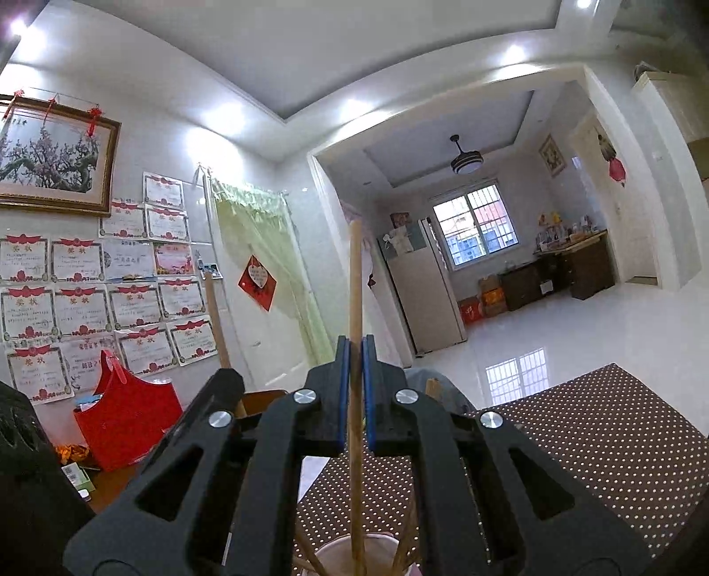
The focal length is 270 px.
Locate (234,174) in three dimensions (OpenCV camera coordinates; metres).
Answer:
(-0.889, -0.756, 1.835)

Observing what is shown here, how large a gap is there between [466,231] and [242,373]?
4.107 m

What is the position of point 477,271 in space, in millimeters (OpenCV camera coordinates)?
(2069, -55, 4272)

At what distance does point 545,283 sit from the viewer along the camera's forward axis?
3490mm

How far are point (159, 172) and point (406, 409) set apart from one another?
1663 millimetres

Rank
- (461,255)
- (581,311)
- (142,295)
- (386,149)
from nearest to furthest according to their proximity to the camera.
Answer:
(142,295)
(581,311)
(386,149)
(461,255)

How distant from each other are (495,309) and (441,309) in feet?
4.103

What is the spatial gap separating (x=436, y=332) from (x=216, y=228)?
2.938 metres

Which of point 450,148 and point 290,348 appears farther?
point 450,148

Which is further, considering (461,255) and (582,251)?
(461,255)

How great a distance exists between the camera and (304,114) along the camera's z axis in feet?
6.374

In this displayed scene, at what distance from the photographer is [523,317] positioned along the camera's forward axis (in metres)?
3.146

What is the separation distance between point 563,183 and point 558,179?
0.159 meters

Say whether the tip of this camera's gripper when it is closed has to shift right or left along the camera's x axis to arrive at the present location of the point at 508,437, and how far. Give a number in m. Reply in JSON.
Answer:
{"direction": "right", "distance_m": 0.042}

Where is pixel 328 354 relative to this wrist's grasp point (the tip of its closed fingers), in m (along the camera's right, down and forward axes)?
(-0.207, 0.627, 2.103)

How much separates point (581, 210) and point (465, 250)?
2.091m

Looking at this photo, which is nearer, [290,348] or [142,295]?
[142,295]

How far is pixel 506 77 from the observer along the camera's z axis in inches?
65.66

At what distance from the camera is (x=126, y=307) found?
0.834 meters

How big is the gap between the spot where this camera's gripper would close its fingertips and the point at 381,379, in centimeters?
3.8

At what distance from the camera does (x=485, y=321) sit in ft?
12.413

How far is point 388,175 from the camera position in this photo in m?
3.791

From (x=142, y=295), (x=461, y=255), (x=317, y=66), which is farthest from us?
(x=461, y=255)

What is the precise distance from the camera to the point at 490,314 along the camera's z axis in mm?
4005

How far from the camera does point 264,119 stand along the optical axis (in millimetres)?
1821

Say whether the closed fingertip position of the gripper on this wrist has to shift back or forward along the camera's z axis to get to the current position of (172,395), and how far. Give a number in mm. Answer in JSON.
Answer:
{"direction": "forward", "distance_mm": 607}

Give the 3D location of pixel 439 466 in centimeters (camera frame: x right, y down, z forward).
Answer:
(2.0, 4.5, 5.1)
